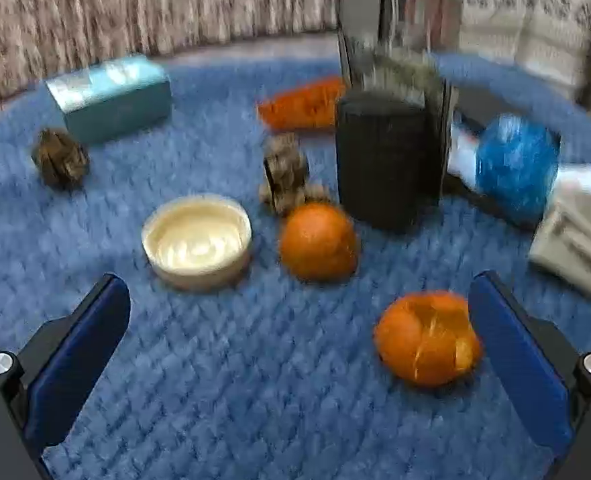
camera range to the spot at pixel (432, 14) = 92.0 inches
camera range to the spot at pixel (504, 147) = 9.4 inches
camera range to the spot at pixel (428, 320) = 6.6 inches
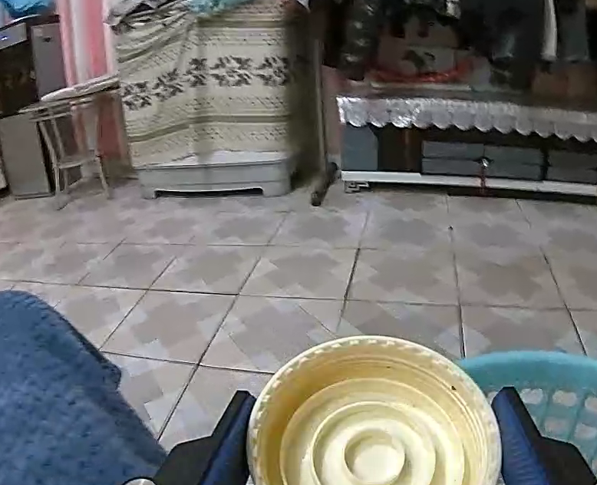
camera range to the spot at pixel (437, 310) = 46.3 inches
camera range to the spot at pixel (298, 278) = 54.4 inches
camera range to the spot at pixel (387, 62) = 81.3 inches
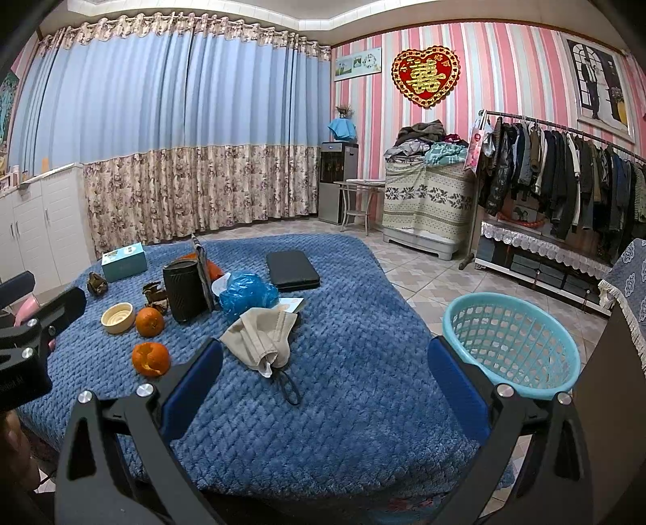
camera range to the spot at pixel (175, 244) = 22.7 inches
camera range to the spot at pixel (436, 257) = 80.5 inches
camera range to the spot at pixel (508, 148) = 51.5 inches
